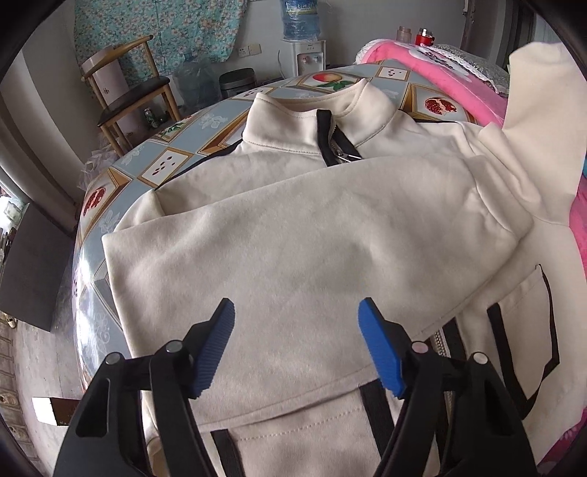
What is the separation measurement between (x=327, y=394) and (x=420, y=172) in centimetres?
20.3

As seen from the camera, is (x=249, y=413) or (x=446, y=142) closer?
(x=249, y=413)

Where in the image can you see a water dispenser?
[303,51]

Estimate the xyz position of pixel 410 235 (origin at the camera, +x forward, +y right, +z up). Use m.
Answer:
(0.162, 0.092, 0.009)

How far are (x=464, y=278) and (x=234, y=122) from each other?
340mm

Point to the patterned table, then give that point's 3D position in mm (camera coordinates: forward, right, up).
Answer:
[165,165], at (258, -175, 112)

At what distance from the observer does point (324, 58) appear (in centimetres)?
120.8

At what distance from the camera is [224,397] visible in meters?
0.12

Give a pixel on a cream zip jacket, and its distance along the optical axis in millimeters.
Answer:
[294,235], 168 millimeters

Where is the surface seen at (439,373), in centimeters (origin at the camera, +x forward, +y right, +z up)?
(5.5, 4.9, -4.2)

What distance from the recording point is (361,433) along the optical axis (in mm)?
107

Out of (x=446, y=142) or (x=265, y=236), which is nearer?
(x=265, y=236)

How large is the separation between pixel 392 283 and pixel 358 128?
191 millimetres

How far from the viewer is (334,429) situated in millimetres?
110

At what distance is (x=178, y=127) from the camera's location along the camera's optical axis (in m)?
0.31

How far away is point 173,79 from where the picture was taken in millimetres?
1052

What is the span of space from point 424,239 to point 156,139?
1.334ft

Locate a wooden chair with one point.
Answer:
(125, 92)

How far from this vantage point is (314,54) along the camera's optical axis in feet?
3.83

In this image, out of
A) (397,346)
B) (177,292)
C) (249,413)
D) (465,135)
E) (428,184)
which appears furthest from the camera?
(465,135)

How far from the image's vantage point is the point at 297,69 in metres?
1.26
